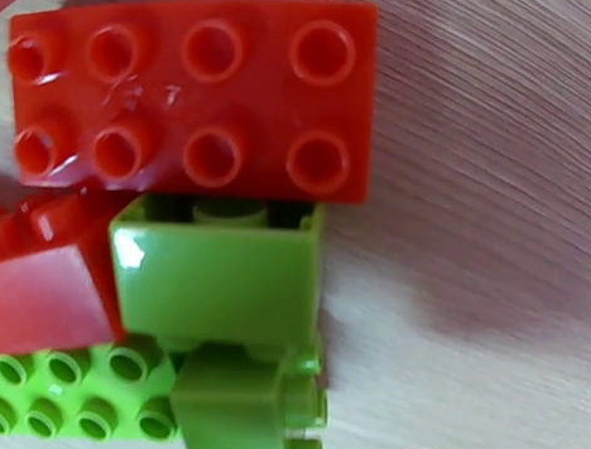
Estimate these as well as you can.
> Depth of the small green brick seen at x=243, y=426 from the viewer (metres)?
0.088m
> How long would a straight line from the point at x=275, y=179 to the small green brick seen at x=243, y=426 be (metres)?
0.043m
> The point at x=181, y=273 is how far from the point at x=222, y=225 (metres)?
0.010m
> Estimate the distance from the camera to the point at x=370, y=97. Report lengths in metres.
0.076m
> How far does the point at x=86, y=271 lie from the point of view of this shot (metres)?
0.080m
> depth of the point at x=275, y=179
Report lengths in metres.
0.081m
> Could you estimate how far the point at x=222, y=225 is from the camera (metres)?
0.078m
